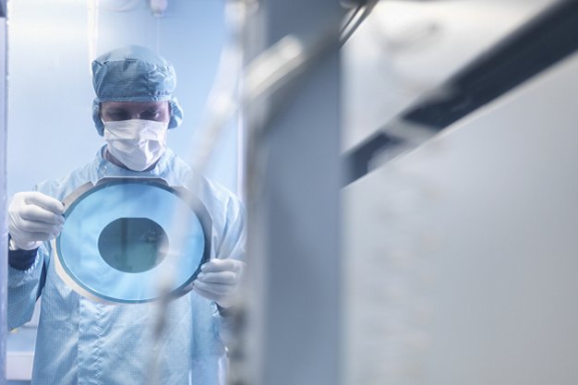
What's the camera's distance to the blue surgical mask at <136, 141>? Round it.
=> ~2.1 meters
Find the distance between the blue bouffant cap at <134, 80> and the camera. Round it.
=> ~2.1 meters
Where along the depth axis is the white latex glove at <33, 220>, counting from the camera? Round it.
=> ~2.1 meters
How far is the spot at pixel <321, 93> from where the picture was taken? Round it.
=> ~1.1 meters
More than 0.6 meters between the camera and the spot at pixel <307, 254>? Answer yes or no.
=> Yes
Is the spot at pixel <387, 55> in excess of 2 meters from the lens? Answer yes or no.
=> No
Does the spot at pixel <113, 205> lie beyond 1 meter of the camera? Answer yes or no.
=> Yes
